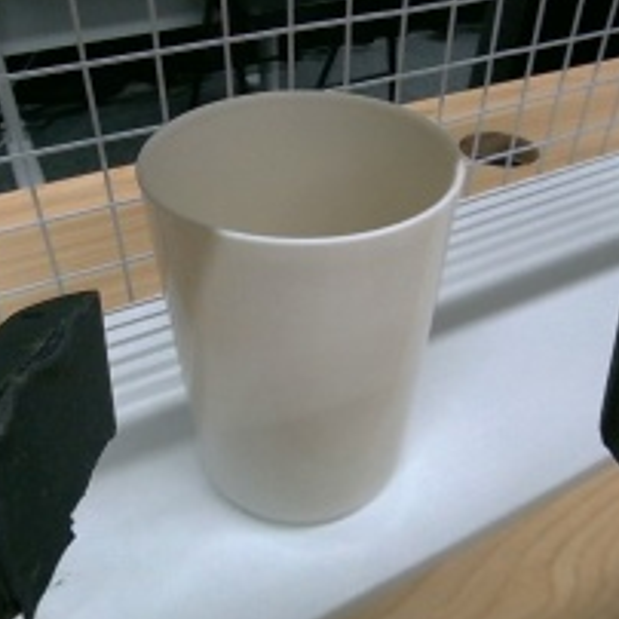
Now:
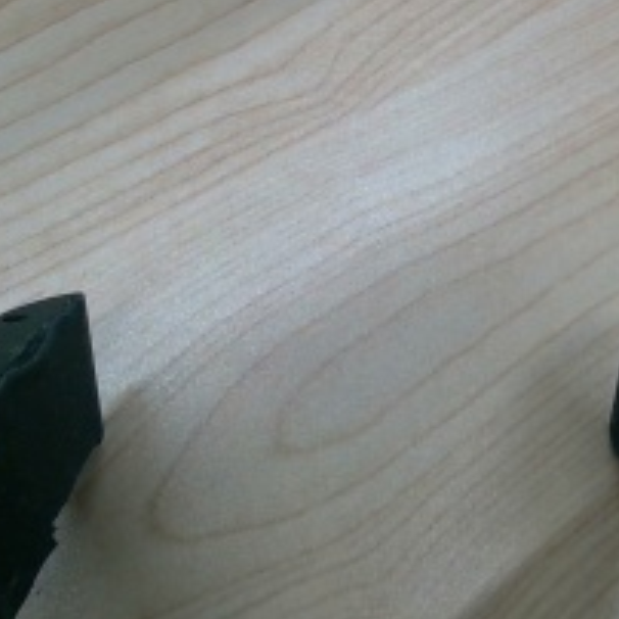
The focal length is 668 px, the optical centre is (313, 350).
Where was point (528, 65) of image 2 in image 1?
out of view
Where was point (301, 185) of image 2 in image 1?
out of view
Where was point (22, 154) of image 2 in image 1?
out of view
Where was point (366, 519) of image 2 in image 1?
out of view
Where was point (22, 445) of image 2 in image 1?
on the gripper
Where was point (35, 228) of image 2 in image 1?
out of view
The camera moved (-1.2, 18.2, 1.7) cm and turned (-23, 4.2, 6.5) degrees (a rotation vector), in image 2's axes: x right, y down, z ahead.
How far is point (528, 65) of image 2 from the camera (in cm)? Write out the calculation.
Match in image 1: out of view, so can't triangulate
Estimated depth ≈ 13.5 cm
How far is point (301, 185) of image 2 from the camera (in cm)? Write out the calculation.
Match in image 1: out of view, so can't triangulate
Estimated depth ≈ 12.2 cm
